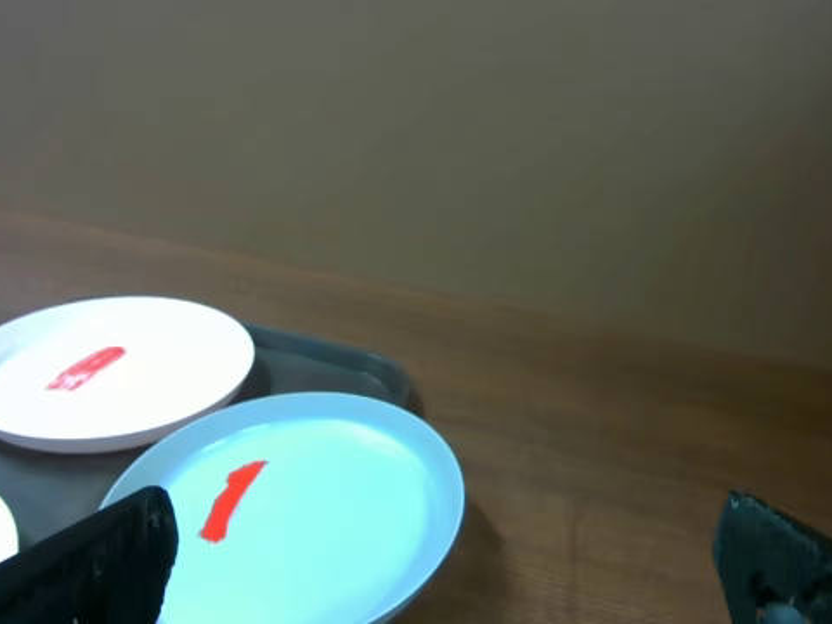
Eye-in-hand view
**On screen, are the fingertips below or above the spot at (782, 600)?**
Above

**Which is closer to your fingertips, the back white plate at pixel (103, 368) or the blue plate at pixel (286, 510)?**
The blue plate

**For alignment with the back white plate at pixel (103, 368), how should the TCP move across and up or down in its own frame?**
25.0 cm left / 13.5 cm down

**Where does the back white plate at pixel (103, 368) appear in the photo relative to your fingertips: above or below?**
Above

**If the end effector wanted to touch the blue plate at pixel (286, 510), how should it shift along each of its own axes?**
8.9 cm left / 15.9 cm down / 16.4 cm forward

